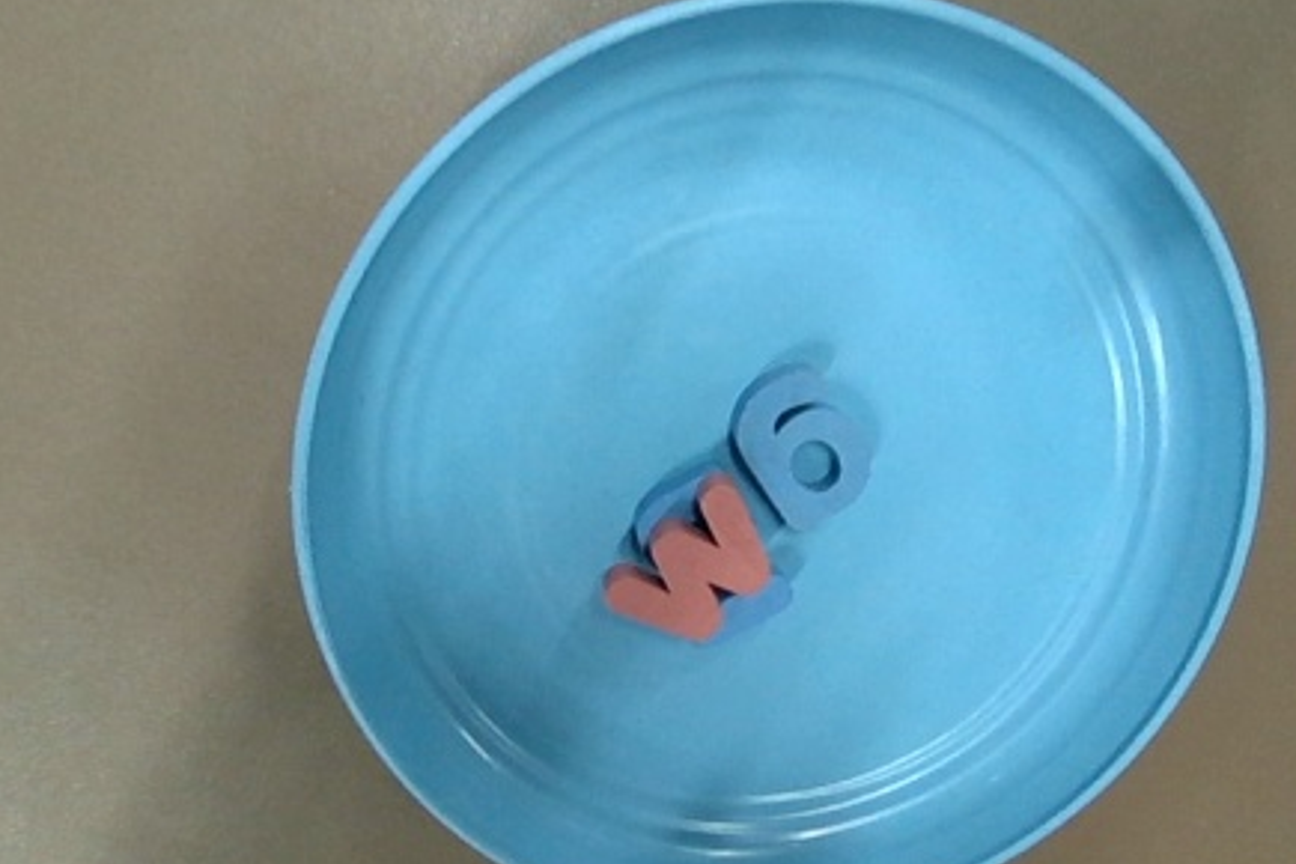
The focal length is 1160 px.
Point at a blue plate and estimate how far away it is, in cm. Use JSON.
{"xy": [1044, 653], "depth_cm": 26.8}
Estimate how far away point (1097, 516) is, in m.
0.26
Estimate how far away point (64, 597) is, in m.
0.24
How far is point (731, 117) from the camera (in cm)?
22.4
